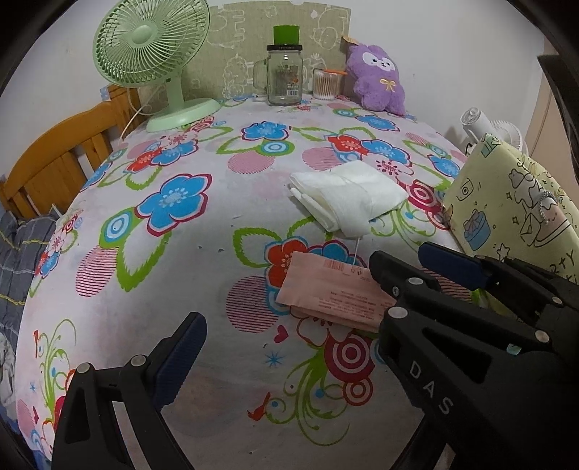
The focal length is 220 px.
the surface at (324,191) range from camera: 15.3 cm
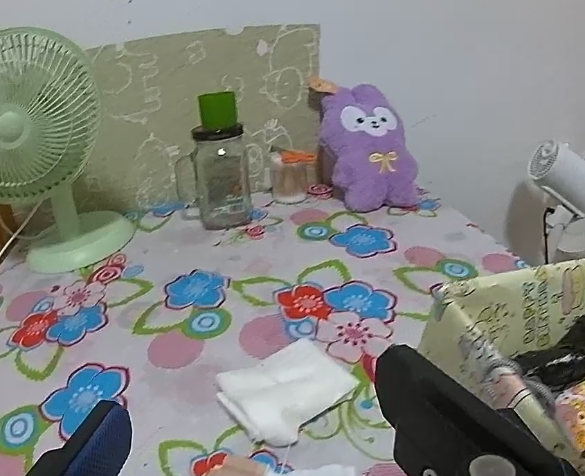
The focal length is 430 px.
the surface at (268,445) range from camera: 26.5 cm
